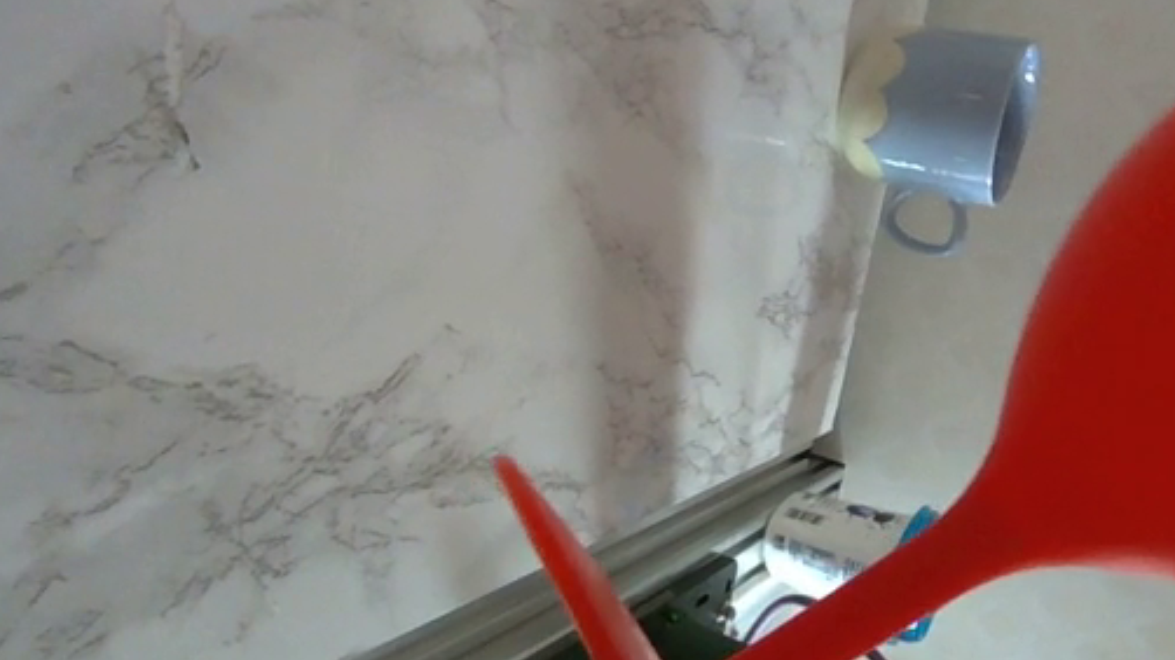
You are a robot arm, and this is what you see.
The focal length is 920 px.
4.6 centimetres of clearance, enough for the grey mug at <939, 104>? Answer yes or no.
no

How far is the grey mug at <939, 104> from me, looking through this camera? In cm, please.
48.7 centimetres

